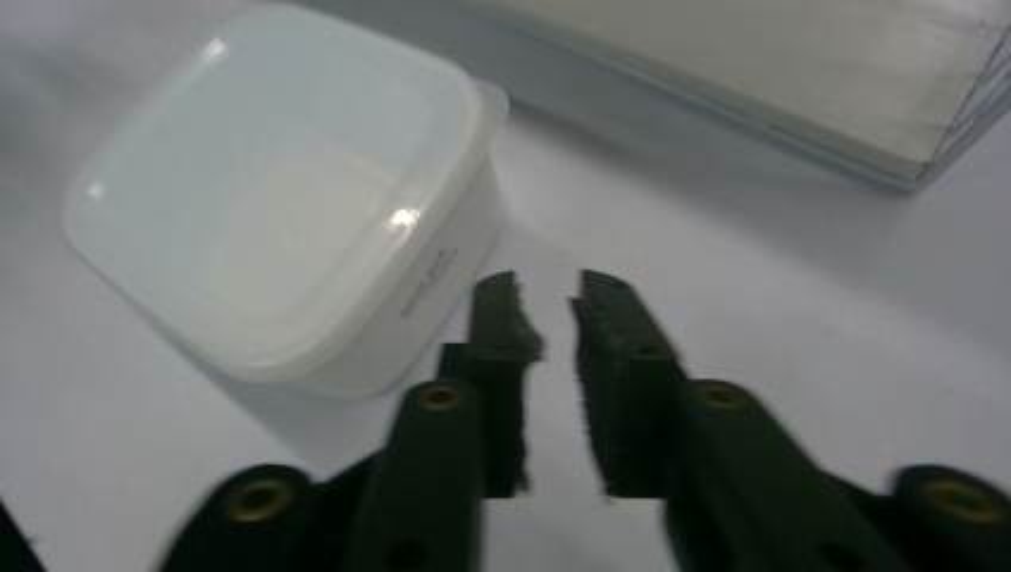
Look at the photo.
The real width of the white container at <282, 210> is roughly 5.0 in.
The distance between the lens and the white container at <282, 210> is 6.0 in.
